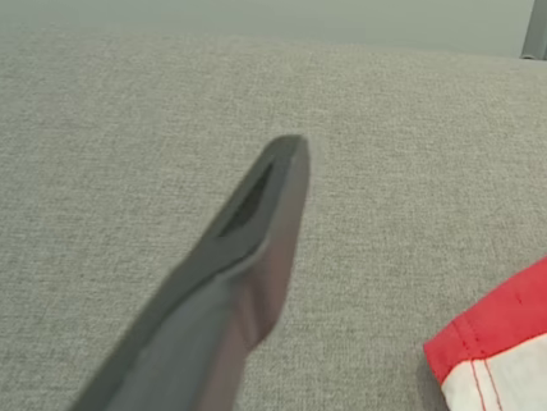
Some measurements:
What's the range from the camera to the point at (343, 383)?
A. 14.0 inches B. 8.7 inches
B

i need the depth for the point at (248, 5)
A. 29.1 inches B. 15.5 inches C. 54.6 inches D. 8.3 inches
A

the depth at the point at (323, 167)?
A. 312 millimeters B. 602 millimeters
A

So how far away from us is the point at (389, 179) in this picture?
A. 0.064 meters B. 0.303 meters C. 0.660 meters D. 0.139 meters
B

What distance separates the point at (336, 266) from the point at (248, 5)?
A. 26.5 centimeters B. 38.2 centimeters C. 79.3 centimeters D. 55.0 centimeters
D

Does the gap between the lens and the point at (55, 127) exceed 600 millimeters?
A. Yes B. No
B

